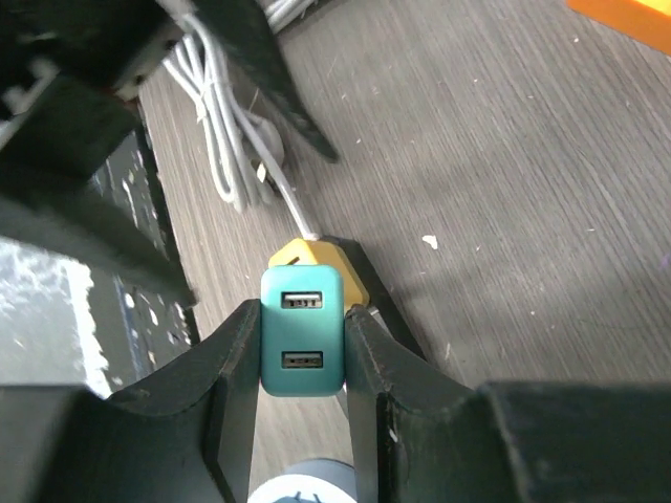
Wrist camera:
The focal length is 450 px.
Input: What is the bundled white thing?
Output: A coiled cable.
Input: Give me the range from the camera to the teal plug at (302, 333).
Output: 134 millimetres.
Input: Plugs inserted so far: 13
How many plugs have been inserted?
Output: 13 plugs.
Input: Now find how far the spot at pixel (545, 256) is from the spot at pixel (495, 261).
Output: 25 millimetres.
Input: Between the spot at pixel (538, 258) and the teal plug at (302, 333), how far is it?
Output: 165 millimetres.
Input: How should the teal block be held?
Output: Gently, by its sides.
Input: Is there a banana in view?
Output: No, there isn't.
